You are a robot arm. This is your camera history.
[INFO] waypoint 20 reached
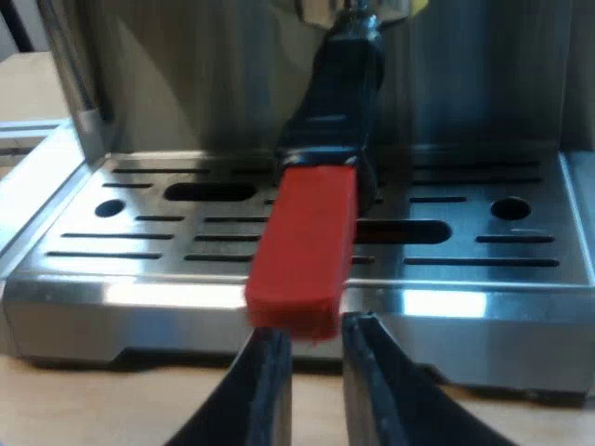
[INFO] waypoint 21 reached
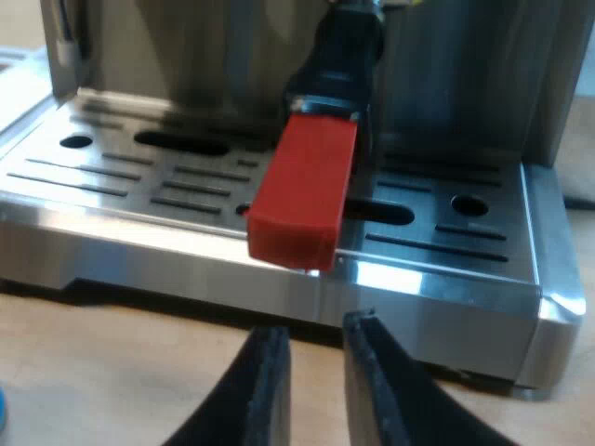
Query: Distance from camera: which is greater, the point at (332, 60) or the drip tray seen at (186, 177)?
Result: drip tray seen at (186, 177)
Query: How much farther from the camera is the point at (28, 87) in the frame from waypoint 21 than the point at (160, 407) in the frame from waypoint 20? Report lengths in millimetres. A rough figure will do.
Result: 99
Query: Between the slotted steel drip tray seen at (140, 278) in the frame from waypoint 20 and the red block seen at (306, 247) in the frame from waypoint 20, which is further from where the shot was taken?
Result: slotted steel drip tray
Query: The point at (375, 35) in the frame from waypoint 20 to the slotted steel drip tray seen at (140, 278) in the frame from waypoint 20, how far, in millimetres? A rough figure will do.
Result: 160
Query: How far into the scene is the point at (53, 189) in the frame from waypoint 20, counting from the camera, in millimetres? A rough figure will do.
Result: 371
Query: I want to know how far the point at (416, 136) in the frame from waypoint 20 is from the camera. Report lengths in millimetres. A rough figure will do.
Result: 332
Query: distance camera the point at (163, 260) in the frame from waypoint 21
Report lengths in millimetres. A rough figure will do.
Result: 270
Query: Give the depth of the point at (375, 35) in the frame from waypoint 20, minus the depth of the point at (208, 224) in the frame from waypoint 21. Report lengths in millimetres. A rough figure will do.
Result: -69
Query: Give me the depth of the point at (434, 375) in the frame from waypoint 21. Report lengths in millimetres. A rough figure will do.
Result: 281
